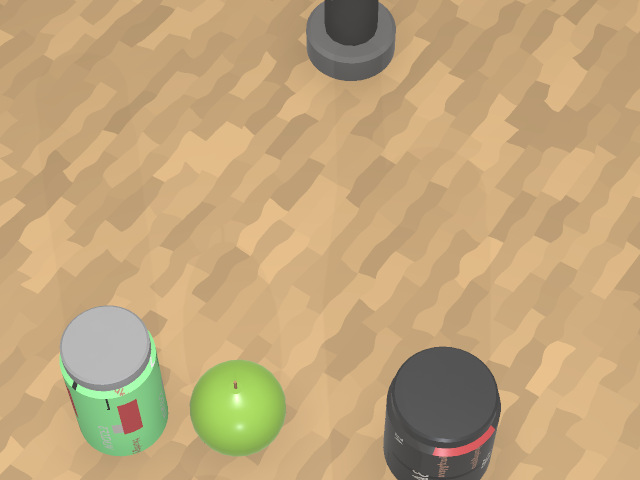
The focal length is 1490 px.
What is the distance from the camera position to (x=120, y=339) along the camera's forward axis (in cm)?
114.0

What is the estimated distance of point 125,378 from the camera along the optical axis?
1.12m

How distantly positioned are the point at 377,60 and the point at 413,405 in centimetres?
41.1

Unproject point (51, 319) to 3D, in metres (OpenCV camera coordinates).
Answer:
(-0.234, 0.069, 1.301)

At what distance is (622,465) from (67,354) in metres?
0.46

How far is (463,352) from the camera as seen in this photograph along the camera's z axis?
3.813 feet

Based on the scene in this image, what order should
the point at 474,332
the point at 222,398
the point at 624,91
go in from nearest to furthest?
the point at 222,398 < the point at 474,332 < the point at 624,91

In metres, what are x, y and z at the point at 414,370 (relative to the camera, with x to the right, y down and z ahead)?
(0.073, 0.101, 1.154)

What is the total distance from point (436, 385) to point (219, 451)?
0.615 feet

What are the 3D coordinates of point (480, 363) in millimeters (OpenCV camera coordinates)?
(125, 96, 1157)

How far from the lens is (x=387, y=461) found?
121.5 centimetres

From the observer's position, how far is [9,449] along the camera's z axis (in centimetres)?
123.5

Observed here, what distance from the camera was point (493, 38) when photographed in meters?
1.47

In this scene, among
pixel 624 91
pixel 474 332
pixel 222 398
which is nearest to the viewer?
pixel 222 398

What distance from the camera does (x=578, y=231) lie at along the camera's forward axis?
1347 mm

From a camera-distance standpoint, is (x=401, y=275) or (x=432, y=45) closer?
(x=401, y=275)

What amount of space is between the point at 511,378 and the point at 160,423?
0.981ft

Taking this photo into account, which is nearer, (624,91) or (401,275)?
(401,275)

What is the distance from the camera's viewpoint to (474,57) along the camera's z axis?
145.6cm

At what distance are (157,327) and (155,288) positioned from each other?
0.130 ft

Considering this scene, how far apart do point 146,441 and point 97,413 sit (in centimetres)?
7.3

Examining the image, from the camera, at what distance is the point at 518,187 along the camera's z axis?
137.3cm
